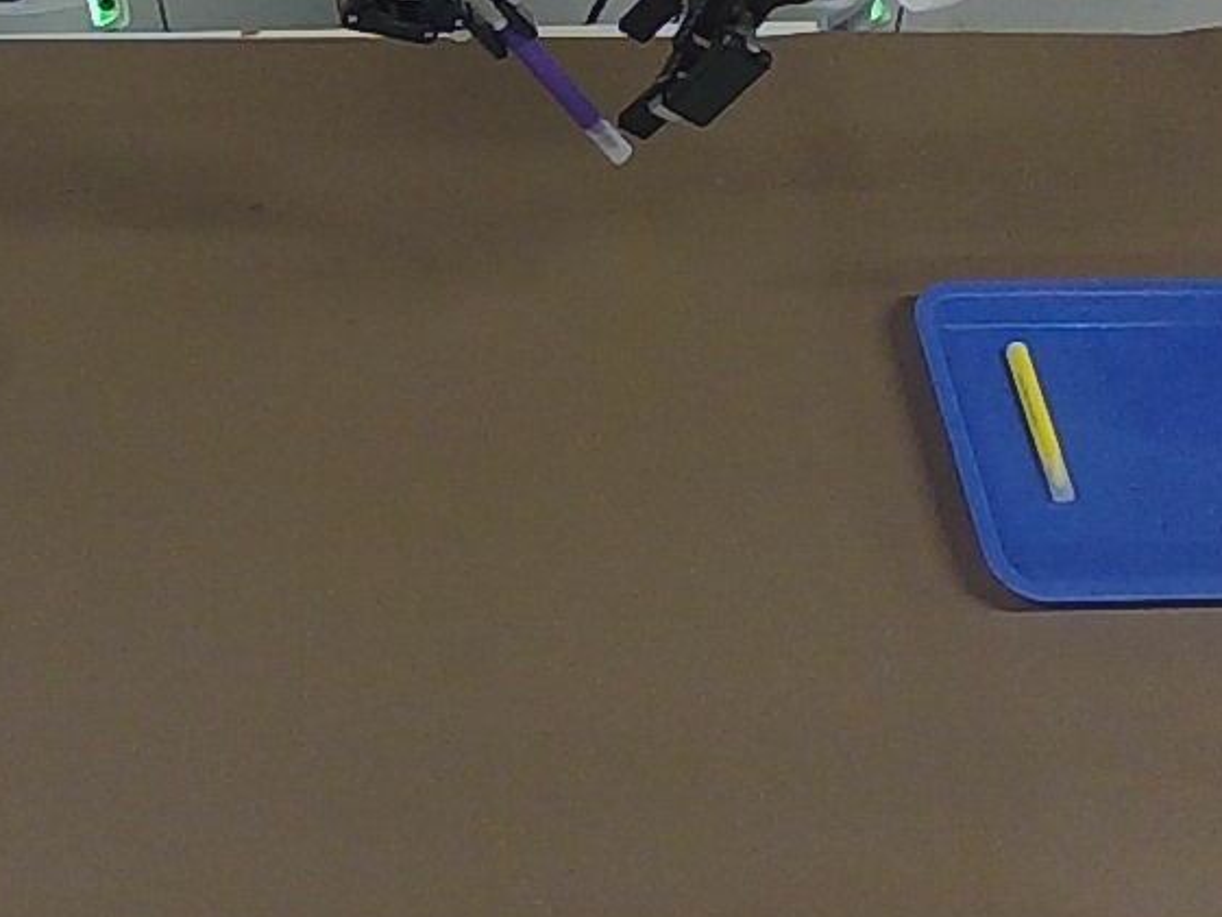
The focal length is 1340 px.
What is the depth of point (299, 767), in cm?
86.1
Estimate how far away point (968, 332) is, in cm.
105.1
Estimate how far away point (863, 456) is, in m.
1.00
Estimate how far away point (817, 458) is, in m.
0.99
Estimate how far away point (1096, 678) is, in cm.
89.8
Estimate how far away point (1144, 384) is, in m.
1.04
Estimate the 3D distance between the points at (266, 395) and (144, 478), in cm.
11.0
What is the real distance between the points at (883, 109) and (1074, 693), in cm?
52.9
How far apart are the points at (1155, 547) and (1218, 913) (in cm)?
24.3
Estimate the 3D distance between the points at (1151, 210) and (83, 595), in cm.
92.3
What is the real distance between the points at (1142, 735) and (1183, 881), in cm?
9.0
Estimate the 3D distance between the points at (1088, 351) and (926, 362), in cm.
13.6
